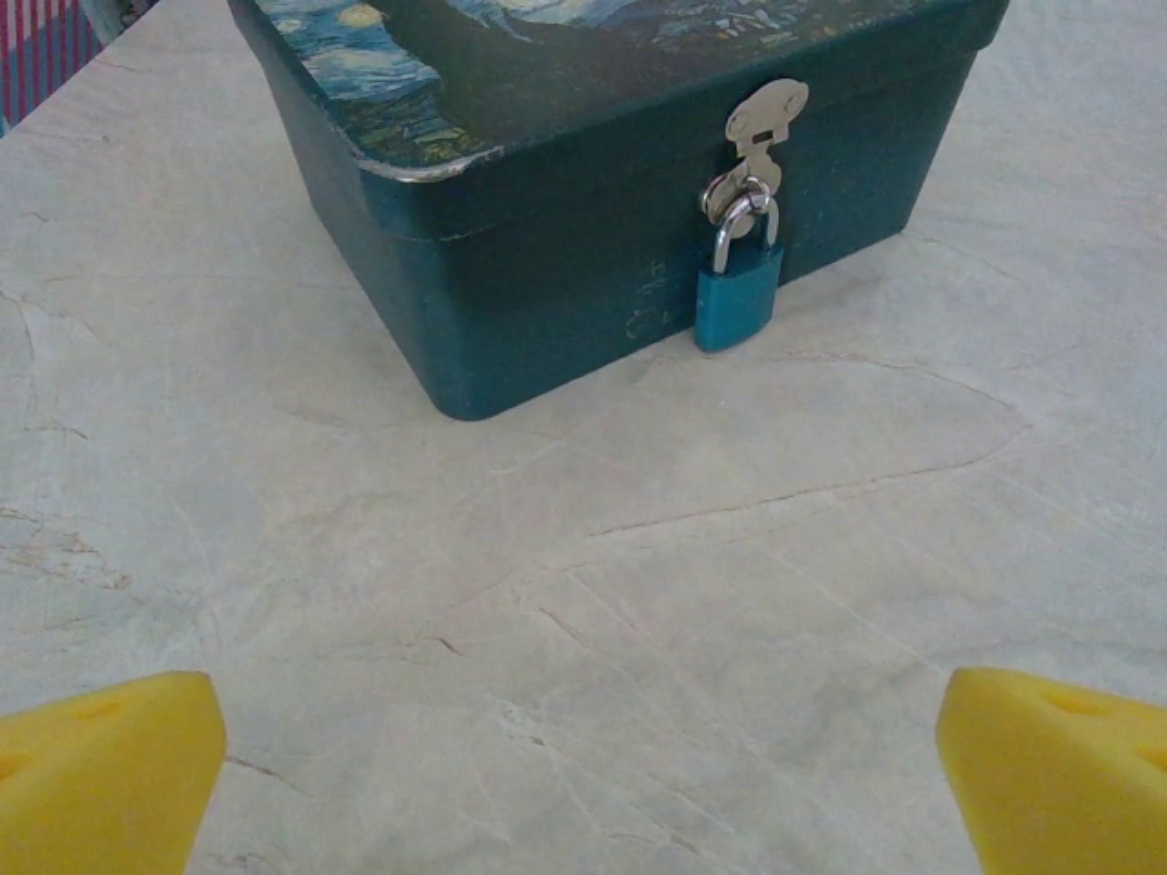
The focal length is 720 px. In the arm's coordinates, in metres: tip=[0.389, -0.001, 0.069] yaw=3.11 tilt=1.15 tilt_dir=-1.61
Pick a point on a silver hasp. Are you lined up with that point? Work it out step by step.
Silver hasp: pixel (766, 117)
Going straight down, the gripper lands at: (575, 806)
Gap right in the picture ≈ 0.042 m
Gap up in the picture ≈ 0.122 m
Picture right, in the arm's axes = (cos(yaw), sin(yaw)) = (cos(3.11), sin(3.11)) = (-1.000, 0.032)
Picture up, in the arm's axes = (-sin(yaw), cos(yaw)) = (-0.032, -1.000)
Move = gap right · picture right + gap up · picture up = 0.042 · (-1.000, 0.032) + 0.122 · (-0.032, -1.000) = (-0.046, -0.121) m
New position = tip + move = (0.389, -0.001) + (-0.046, -0.121) = (0.343, -0.122) m
Length of the move = √((-0.046)² + (-0.121)²) = 0.129 m
Lined up (within 0.02 m)? 0.129 ≥ 0.02, so no
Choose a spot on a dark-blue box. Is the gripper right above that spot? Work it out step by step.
Dark-blue box: pixel (547, 256)
Going straight down, the gripper lands at: (575, 806)
Gap right in the picture ≈ -0.006 m
Gap up in the picture ≈ 0.099 m
Picture right, in the arm's axes = (cos(yaw), sin(yaw)) = (cos(3.11), sin(3.11)) = (-1.000, 0.032)
Picture up, in the arm's axes = (-sin(yaw), cos(yaw)) = (-0.032, -1.000)
Move = gap right · picture right + gap up · picture up = -0.006 · (-1.000, 0.032) + 0.099 · (-0.032, -1.000) = (0.003, -0.099) m
New position = tip + move = (0.389, -0.001) + (0.003, -0.099) = (0.392, -0.100) m
Length of the move = √(0.003² + (-0.099)²) = 0.099 m
Lined up (within 0.02 m)? 0.099 ≥ 0.02, so no
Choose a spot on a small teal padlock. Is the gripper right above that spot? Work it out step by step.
Small teal padlock: pixel (737, 303)
Going straight down, the gripper lands at: (575, 806)
Gap right in the picture ≈ 0.043 m
Gap up in the picture ≈ 0.116 m
Picture right, in the arm's axes = (cos(yaw), sin(yaw)) = (cos(3.11), sin(3.11)) = (-1.000, 0.032)
Picture up, in the arm's axes = (-sin(yaw), cos(yaw)) = (-0.032, -1.000)
Move = gap right · picture right + gap up · picture up = 0.043 · (-1.000, 0.032) + 0.116 · (-0.032, -1.000) = (-0.047, -0.115) m
New position = tip + move = (0.389, -0.001) + (-0.047, -0.115) = (0.342, -0.116) m
Length of the move = √((-0.047)² + (-0.115)²) = 0.124 m
Lined up (within 0.02 m)? 0.124 ≥ 0.02, so no
